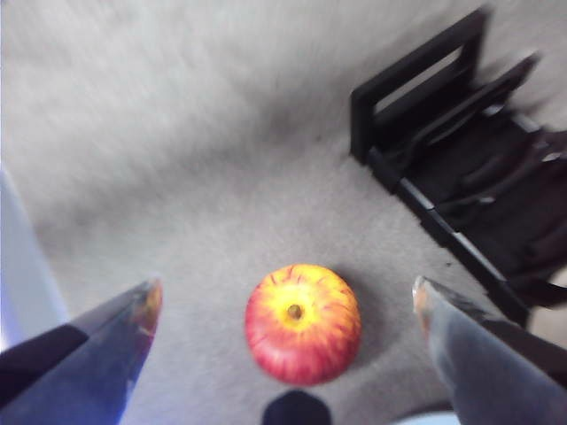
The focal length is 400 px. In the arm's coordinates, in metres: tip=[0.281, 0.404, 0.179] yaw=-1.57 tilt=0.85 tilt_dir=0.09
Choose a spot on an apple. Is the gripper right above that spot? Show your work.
Apple: pixel (301, 321)
Where the gripper would land: (305, 336)
Gap right in the picture ≈ -0.002 m
Gap up in the picture ≈ 0.009 m
Picture right, in the arm's axes = (cos(yaw), sin(yaw)) = (cos(-1.57), sin(-1.57)) = (0.001, -1.000)
Picture up, in the arm's axes = (-sin(yaw), cos(yaw)) = (1.000, 0.001)
Move = gap right × picture right + gap up × picture up = -0.002 × (0.001, -1.000) + 0.009 × (1.000, 0.001) = (0.009, 0.002) m
New position = tip + move = (0.281, 0.404) + (0.009, 0.002) = (0.290, 0.406) m
Length of the move = √(0.009² + 0.002²) = 0.009 m
Lined up (within 0.02 m)? 0.009 < 0.02, so yes
